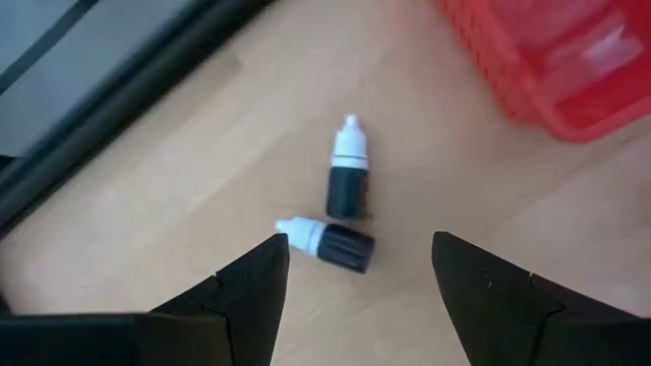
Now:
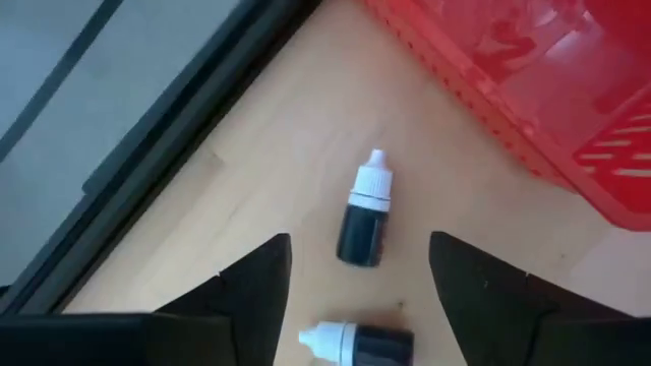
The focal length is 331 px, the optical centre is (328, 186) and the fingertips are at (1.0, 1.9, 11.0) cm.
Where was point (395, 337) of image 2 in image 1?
[358, 237]
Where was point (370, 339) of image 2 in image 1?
[337, 235]
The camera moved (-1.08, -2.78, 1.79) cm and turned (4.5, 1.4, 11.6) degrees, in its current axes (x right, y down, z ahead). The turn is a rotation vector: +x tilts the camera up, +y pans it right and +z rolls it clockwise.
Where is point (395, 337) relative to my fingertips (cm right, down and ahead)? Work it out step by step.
Same point in image 1: (358, 237)
Lens distortion: small
Corrected for the turn = (358, 237) rotated by (-4.5, -1.4, -11.6) degrees = (363, 257)
Parallax in y = 257 - 337 = -80 px
Pixels from centre = 257 - 186 = 71 px
Depth = (focal length * move down - pixels from centre * move ahead) / parallax = (331 * (-2.78) - 71 * 1.79) / (-80) = (-920.18 - 127.09) / (-80) = -1047.27 / (-80) = 13.1 cm
Right of the camera = (x - centre x) * depth / focal length = (395 - 328) * 13.1 / 331 = 2.7 cm
Down from the camera = (y - centre y) * depth / focal length = (337 - 186) * 13.1 / 331 = 6.0 cm
From the fingertips = (right, down, depth) - fingertips = (2.7, 6.0, 13.1) - (1.0, 1.9, 11.0) = (1.7, 4.1, 2.1) cm
Would closing now pinch that exact spot? no
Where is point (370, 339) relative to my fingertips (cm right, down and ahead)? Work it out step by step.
Same point in image 1: (337, 235)
Lens distortion: small
Corrected for the turn = (337, 235) rotated by (-4.5, -1.4, -11.6) degrees = (341, 260)
Parallax in y = 260 - 339 = -79 px
Pixels from centre = 260 - 186 = 74 px
Depth = (focal length * move down - pixels from centre * move ahead) / parallax = (331 * (-2.78) - 74 * 1.79) / (-79) = (-920.18 - 132.46) / (-79) = -1052.64 / (-79) = 13.3 cm
Right of the camera = (x - centre x) * depth / focal length = (370 - 328) * 13.3 / 331 = 1.7 cm
Down from the camera = (y - centre y) * depth / focal length = (339 - 186) * 13.3 / 331 = 6.1 cm
From the fingertips = (right, down, depth) - fingertips = (1.7, 6.1, 13.3) - (1.0, 1.9, 11.0) = (0.7, 4.2, 2.3) cm
Would closing now pinch that exact spot? no
